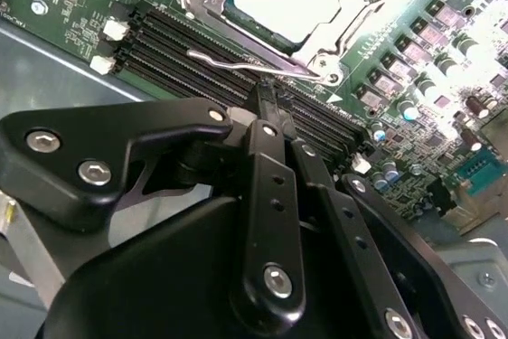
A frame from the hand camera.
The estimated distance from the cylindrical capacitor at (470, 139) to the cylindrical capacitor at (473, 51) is 54 millimeters.
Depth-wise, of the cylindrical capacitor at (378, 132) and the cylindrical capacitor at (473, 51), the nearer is the cylindrical capacitor at (473, 51).
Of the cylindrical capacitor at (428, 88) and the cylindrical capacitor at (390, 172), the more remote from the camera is the cylindrical capacitor at (390, 172).
